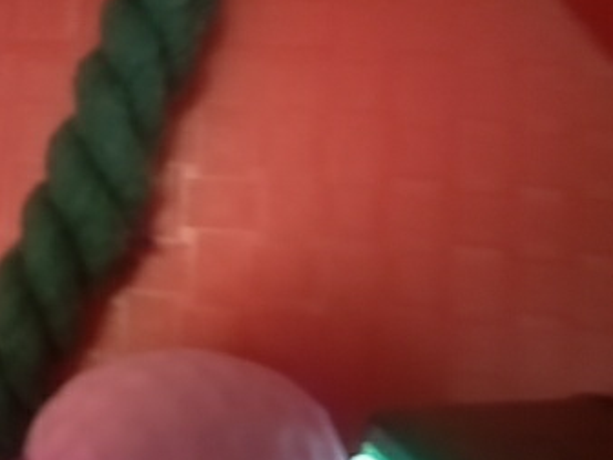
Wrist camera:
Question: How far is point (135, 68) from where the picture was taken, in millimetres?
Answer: 77 millimeters

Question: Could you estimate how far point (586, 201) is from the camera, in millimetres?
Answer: 85 millimeters

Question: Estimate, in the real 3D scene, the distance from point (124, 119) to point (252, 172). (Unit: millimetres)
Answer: 18 millimeters

